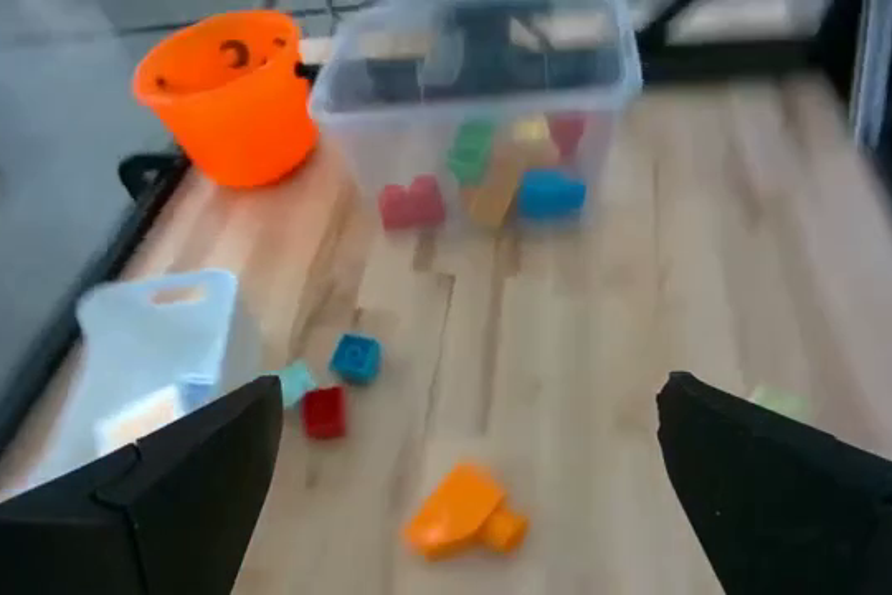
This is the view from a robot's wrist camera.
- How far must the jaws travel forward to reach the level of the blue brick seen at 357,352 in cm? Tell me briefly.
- That'd be 29.8 cm.
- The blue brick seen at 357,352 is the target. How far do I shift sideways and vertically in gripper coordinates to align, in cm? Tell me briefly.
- Go 5.8 cm to the left and 13.1 cm down.
